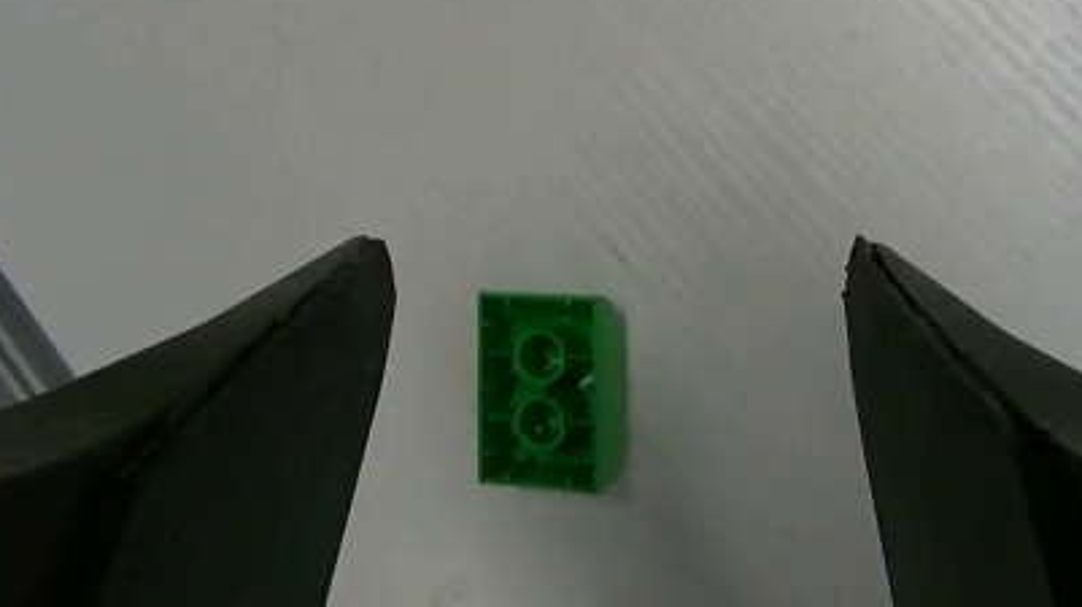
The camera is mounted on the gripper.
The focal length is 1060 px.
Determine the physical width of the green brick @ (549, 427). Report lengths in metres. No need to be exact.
About 0.04 metres across.
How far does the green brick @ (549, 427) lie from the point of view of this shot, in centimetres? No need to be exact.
It's 26 centimetres away.
